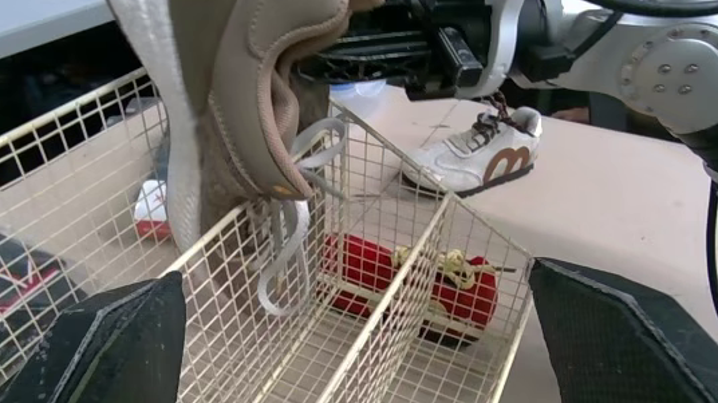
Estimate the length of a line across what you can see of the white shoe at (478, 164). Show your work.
Actual span ≈ 6.3 cm
Endpoints: (467, 132), (487, 187)
Span in pixels = √((487 − 467)² + (187 − 132)²) = 59 px
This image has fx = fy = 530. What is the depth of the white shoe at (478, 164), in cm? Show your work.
Distance from the camera = focal length × actual span ÷ span in pixels = 530 × 6.3 ÷ 59 = 56.6 cm
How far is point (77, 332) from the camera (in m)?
0.07
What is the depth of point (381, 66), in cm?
25.4
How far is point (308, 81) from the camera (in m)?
0.26
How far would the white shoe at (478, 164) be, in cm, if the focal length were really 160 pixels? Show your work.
Distance from the camera = focal length × actual span ÷ span in pixels = 160 × 6.3 ÷ 59 = 17.1 cm
